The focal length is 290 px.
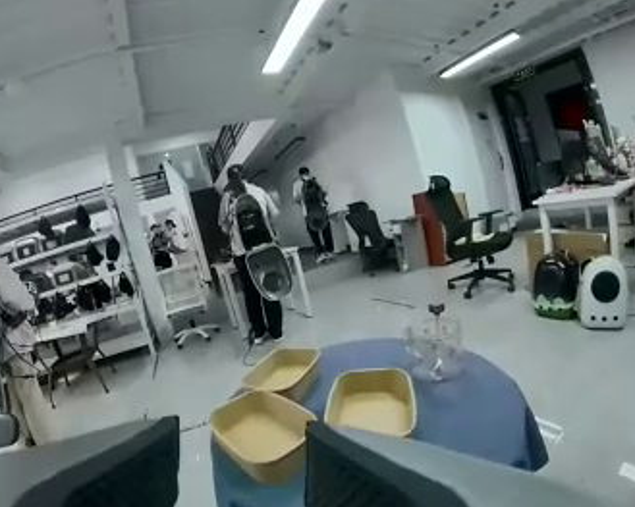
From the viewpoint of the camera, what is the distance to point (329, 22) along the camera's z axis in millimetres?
2649

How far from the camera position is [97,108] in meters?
2.500

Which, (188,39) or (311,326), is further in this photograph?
(311,326)

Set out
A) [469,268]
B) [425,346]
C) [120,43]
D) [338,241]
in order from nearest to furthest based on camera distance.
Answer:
[425,346], [120,43], [469,268], [338,241]

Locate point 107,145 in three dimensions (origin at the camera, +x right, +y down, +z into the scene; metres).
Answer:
(-2.506, -1.424, 2.940)

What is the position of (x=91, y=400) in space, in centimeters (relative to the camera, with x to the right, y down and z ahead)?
(-182.2, 121.8, 176.9)

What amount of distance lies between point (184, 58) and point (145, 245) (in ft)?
7.040

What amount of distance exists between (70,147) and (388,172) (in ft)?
14.249

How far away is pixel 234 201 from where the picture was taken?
2363 millimetres

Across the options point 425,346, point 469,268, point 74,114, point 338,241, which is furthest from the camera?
point 338,241

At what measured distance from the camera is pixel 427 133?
4.055 m

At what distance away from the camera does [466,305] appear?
96.16 inches

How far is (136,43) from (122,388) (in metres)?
3.012

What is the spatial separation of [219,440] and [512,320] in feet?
7.289

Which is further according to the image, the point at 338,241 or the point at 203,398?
the point at 338,241

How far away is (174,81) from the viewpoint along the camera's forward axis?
2717mm

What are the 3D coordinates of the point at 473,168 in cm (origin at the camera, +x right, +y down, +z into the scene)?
(243.7, -131.2, 446.2)

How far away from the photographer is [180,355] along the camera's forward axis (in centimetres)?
255.5

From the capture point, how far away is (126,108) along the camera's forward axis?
2.772 m

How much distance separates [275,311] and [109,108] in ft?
9.480

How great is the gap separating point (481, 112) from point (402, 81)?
1.759 metres

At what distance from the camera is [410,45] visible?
11.019ft
